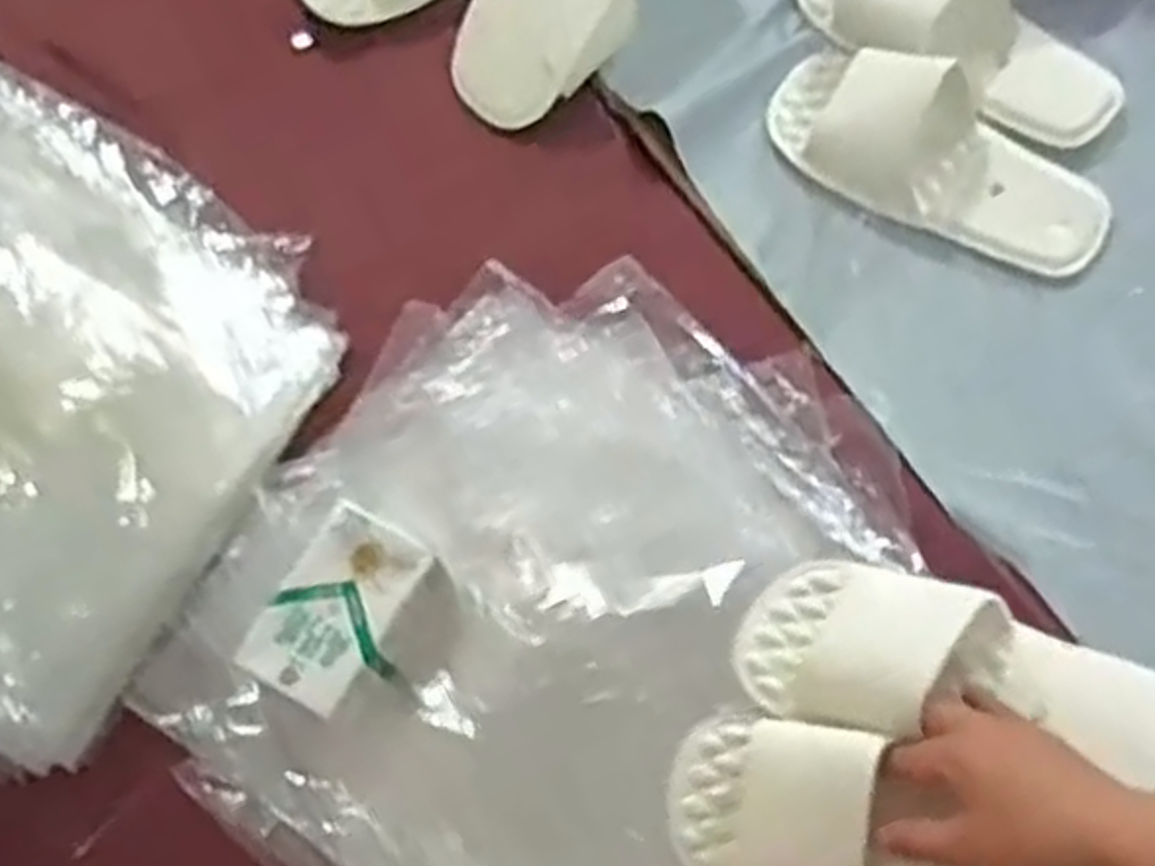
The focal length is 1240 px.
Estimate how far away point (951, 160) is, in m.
0.769
